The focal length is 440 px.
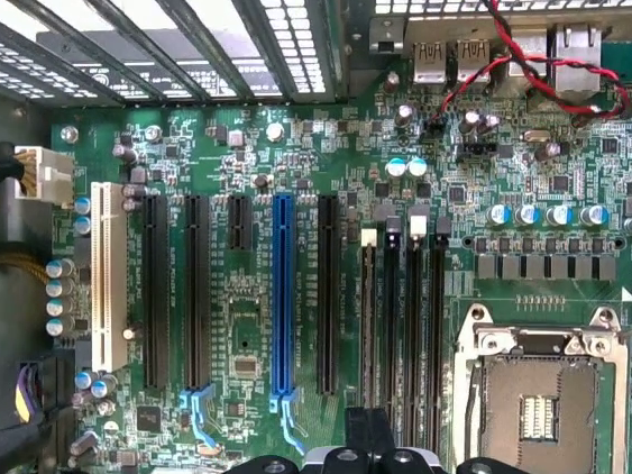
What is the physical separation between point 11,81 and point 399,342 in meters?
0.197

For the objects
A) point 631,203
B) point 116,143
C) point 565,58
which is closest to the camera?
point 565,58

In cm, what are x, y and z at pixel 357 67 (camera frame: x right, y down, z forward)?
(1.9, -7.7, 20.4)

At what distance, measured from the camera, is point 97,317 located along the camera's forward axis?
20.0 centimetres

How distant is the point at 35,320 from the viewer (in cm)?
21.2

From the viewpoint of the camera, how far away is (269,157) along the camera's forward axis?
0.209 metres

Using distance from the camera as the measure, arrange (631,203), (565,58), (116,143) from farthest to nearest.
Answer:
(116,143) > (631,203) > (565,58)

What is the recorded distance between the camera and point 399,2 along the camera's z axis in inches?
6.21

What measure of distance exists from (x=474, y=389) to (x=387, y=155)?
114mm

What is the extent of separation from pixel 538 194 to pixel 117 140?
198 millimetres

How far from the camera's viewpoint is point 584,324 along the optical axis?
0.631 feet

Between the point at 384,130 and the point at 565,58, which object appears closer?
the point at 565,58

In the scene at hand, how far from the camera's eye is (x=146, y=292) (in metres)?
0.204

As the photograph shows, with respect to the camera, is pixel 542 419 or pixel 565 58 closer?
pixel 565 58

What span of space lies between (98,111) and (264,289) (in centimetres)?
11.7

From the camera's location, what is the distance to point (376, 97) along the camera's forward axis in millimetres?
204

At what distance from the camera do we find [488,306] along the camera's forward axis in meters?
0.197

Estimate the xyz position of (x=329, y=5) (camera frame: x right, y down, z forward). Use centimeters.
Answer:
(0.4, -6.4, 12.4)

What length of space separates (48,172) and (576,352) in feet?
0.808

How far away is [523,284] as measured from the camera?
19.6 cm

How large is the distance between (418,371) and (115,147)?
0.171 metres

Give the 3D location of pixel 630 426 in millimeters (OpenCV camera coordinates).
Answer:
(142, 85, 189)

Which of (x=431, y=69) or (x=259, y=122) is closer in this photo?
(x=431, y=69)
